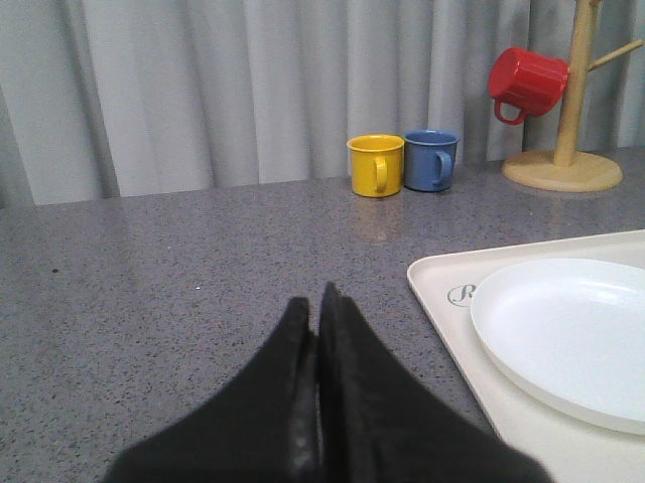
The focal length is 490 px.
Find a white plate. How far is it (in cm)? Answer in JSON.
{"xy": [574, 337], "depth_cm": 37.3}
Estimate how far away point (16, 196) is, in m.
0.70
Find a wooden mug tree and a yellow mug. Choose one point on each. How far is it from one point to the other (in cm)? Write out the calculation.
Wooden mug tree: pixel (566, 132), depth ≈ 67.2 cm
Yellow mug: pixel (375, 166), depth ≈ 63.4 cm
Offset across the image ≈ 26.6 cm
Depth offset = 67.2 − 63.4 = 3.8 cm
Distance = √(offset across the image² + depth offset²) = √(26.6² + 3.8²) = 26.9 cm
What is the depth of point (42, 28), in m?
0.61
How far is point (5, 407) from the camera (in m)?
0.34
